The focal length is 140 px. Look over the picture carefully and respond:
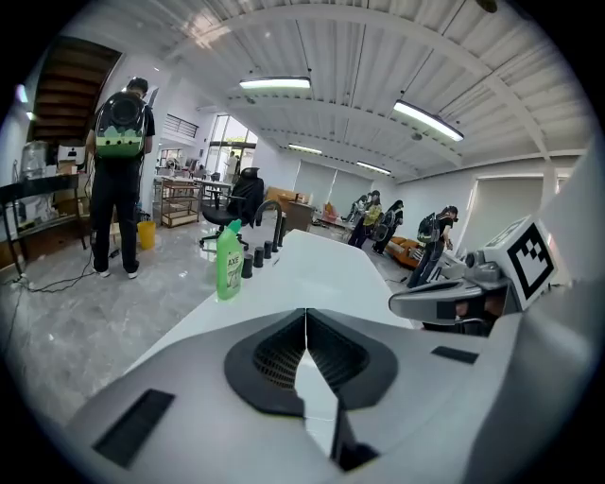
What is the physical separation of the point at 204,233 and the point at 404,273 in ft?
12.546

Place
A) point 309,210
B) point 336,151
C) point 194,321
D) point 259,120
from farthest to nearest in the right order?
point 336,151 → point 259,120 → point 309,210 → point 194,321

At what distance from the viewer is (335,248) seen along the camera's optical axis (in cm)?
121.8

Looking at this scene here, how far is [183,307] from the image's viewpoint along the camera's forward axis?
813 mm

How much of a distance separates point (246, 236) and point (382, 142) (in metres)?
3.874

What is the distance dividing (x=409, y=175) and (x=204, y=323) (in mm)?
5794

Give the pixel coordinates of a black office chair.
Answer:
(242,200)

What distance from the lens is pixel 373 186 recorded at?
468.5 centimetres

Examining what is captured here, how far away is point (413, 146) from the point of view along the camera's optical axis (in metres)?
2.445

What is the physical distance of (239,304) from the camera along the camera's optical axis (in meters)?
0.398

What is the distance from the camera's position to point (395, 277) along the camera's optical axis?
7.807 ft

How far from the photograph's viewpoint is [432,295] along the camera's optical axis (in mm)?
114

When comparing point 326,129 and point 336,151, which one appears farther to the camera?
point 336,151

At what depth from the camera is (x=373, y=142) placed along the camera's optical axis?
10.094 ft

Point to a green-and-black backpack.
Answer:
(122, 127)

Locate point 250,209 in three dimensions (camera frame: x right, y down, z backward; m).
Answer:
(-0.692, -0.409, -1.770)

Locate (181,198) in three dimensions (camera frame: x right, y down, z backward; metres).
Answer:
(-2.243, -0.769, -2.094)

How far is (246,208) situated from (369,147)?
12.870 feet

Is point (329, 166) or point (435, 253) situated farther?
point (329, 166)
